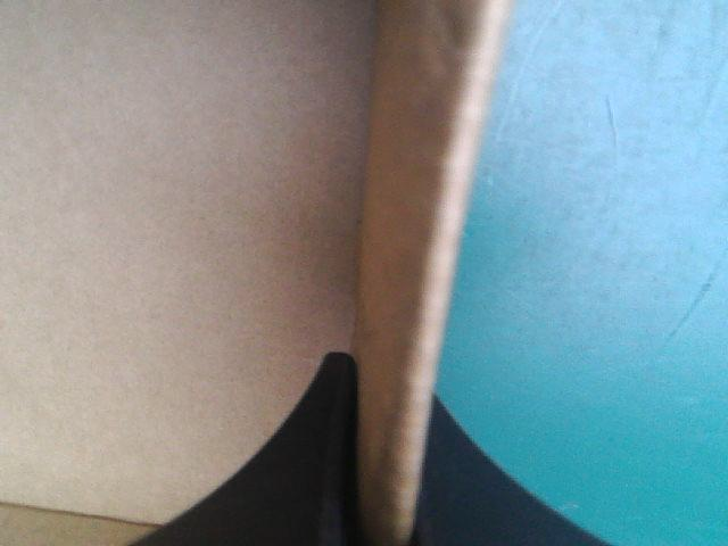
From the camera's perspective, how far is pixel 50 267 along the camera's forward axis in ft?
0.50

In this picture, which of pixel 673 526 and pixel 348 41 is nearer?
pixel 348 41

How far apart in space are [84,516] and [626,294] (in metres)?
0.18

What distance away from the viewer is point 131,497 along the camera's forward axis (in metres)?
0.17

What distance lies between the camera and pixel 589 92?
14.3 centimetres

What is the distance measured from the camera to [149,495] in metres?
0.17

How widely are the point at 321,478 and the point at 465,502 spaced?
0.02m

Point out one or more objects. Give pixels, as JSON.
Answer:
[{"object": "wall", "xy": [415, 228]}]

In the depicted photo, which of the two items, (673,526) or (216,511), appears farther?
(673,526)

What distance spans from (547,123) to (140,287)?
11.6cm

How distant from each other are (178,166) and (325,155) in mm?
37

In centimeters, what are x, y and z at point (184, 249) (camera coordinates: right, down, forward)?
(-4.7, 0.1, 14.8)

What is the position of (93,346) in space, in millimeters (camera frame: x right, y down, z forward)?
(-76, 28, 159)

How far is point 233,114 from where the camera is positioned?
0.447 feet

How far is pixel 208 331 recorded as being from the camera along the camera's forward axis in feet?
0.51

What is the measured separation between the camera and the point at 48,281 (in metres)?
0.15

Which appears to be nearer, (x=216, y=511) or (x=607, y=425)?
(x=216, y=511)

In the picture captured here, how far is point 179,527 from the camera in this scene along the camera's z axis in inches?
2.41
